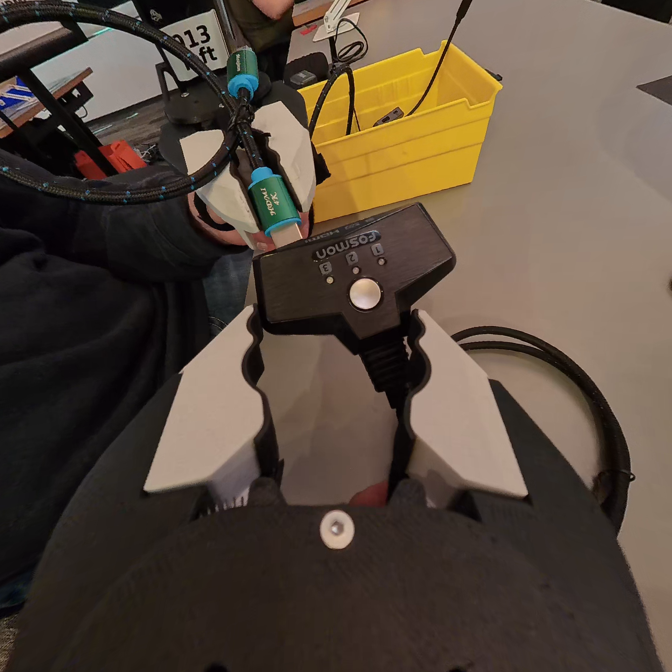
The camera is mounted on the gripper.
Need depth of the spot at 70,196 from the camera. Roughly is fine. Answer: about 12 centimeters
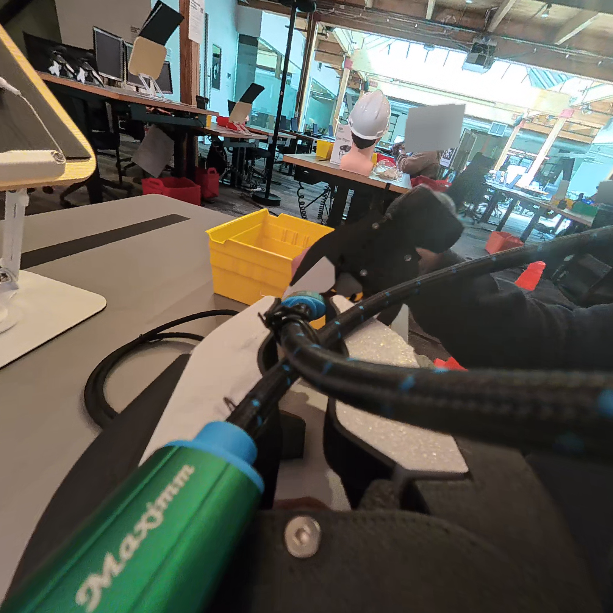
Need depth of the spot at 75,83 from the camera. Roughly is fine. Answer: about 193 centimeters
